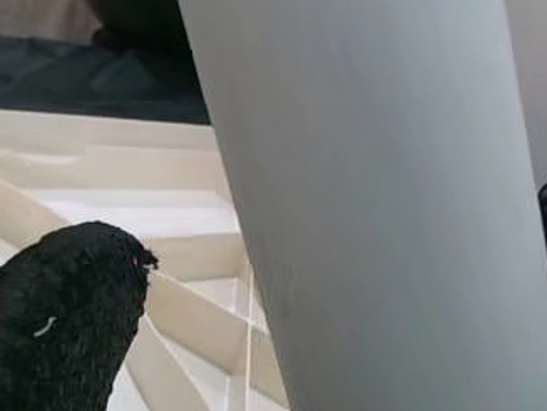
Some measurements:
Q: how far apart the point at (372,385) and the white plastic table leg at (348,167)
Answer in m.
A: 0.024 m.
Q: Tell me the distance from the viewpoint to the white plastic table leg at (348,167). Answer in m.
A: 0.070 m.
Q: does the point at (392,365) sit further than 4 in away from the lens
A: No.
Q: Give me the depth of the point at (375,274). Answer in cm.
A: 7.2 cm.
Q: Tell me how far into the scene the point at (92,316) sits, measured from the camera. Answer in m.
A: 0.086 m.
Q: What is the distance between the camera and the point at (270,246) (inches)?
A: 3.3 in.
